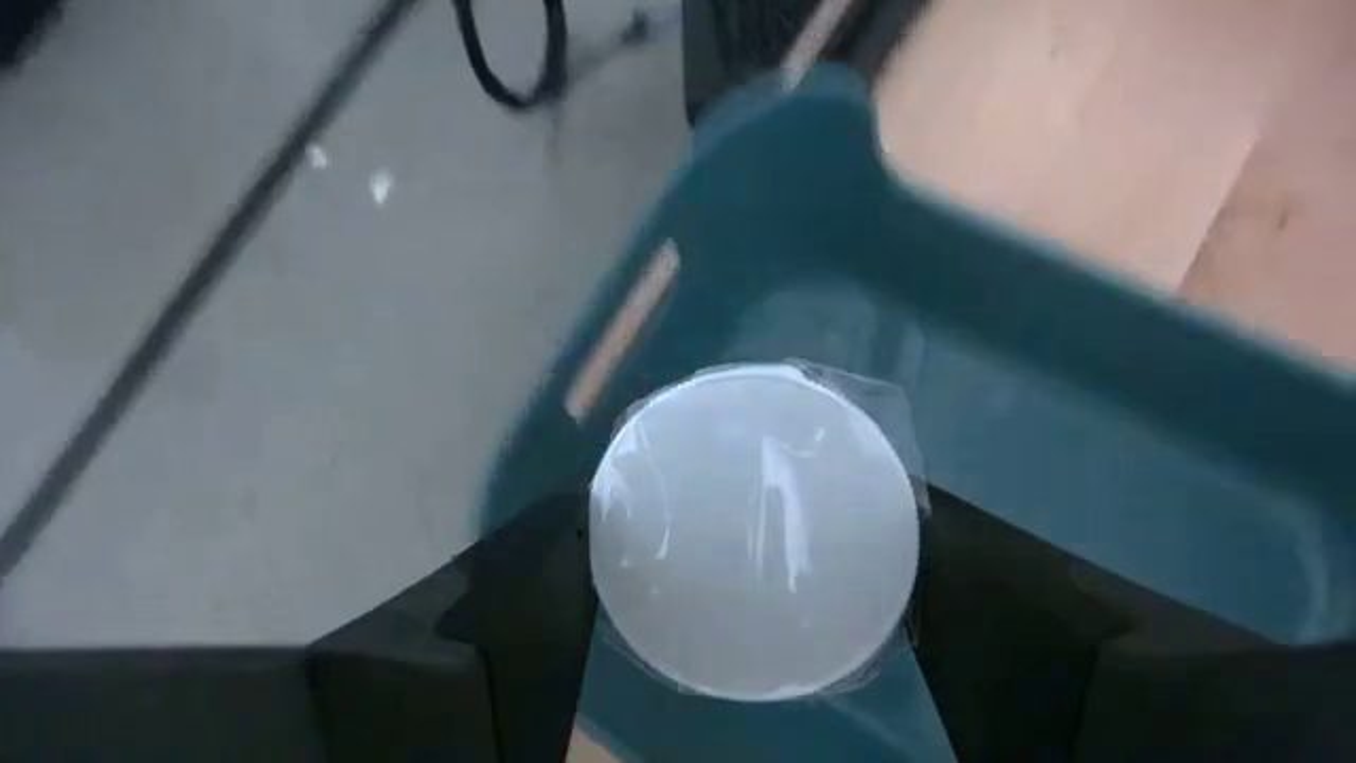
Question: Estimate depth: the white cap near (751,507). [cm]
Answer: around 9 cm

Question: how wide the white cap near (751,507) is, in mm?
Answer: around 43 mm

